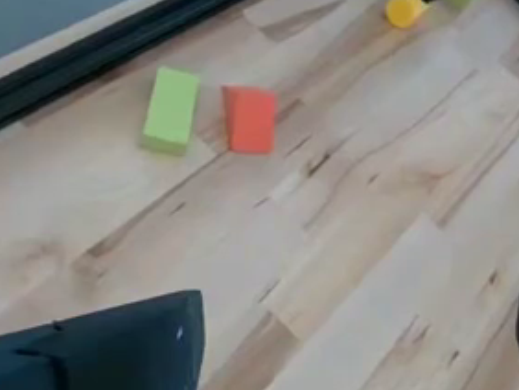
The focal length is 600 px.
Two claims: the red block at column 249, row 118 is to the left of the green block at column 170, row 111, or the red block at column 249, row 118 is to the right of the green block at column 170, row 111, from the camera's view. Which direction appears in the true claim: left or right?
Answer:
right
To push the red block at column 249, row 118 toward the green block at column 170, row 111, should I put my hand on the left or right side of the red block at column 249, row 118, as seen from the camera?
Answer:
right
